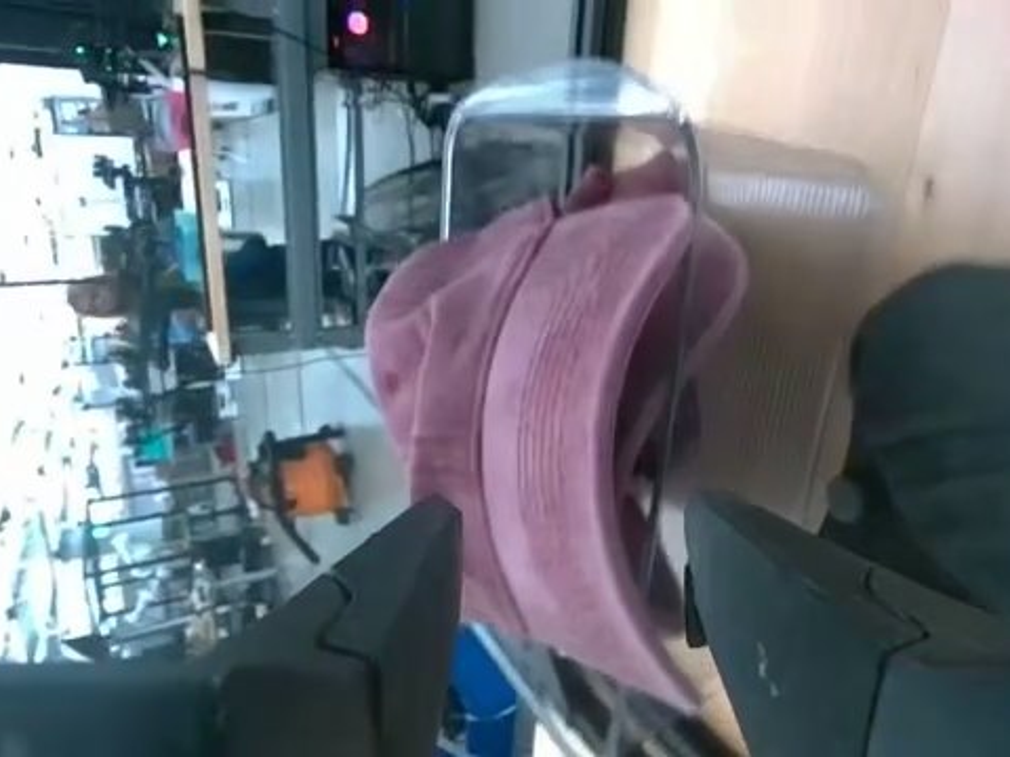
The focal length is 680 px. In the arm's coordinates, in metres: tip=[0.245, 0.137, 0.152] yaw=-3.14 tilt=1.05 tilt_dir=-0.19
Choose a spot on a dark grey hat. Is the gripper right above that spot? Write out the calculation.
Dark grey hat: pixel (1004, 463)
Going straight down, the gripper lands at: (970, 414)
Error right in the picture: about 0.010 m
Error up in the picture: about -0.010 m
Picture right, in the arm's axes = (cos(yaw), sin(yaw)) = (cos(-3.14), sin(-3.14)) = (-1.000, -0.002)
Picture up, in the arm's axes = (-sin(yaw), cos(yaw)) = (0.002, -1.000)
Move = error right * picture right + error up * picture up = 0.010 * (-1.000, -0.002) + (-0.010) * (0.002, -1.000) = (-0.010, 0.010) m
Target = tip + move = (0.245, 0.137) + (-0.010, 0.010) = (0.235, 0.147) m
Length of the move = sqrt((-0.010)^2 + 0.010^2) = 0.014 m
Lined up (within 0.02 m)? 0.014 < 0.02, so yes
